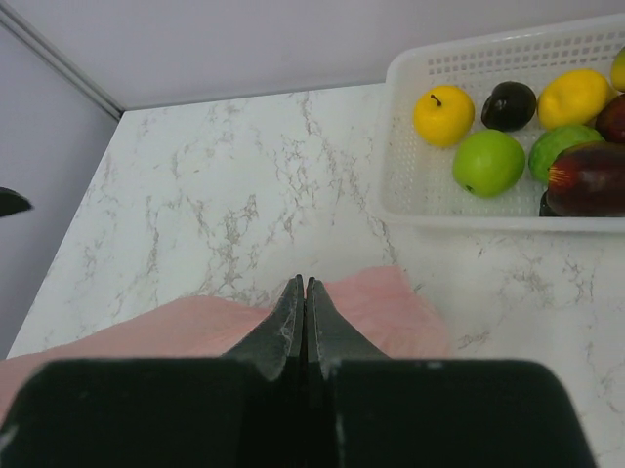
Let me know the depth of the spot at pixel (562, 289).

About 42.4 cm.

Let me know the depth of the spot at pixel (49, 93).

About 79.7 cm.

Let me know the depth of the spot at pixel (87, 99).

About 87.1 cm.

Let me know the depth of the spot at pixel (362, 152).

About 60.1 cm.

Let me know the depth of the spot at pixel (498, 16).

About 52.0 cm.

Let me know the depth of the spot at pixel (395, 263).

About 50.7 cm.

